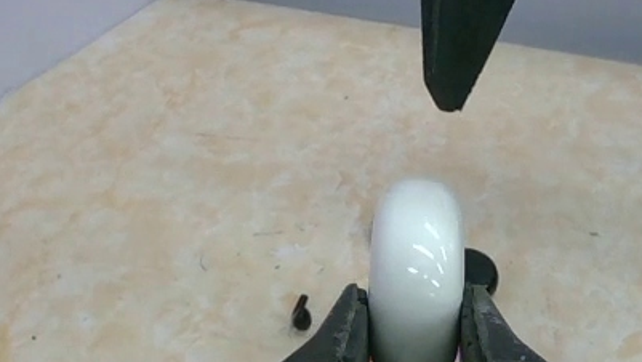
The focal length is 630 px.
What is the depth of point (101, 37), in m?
0.752
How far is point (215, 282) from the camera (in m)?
0.466
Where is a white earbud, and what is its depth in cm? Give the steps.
Location: (415, 289)
Endpoints: (370, 283), (463, 283)
Size in pixels = 463 - 370 = 93 px
Actual size ≈ 1.9 cm
Depth = focal length * actual size / size in pixels = 630 * 1.9 / 93 = 12.9 cm
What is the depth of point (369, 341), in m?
0.131
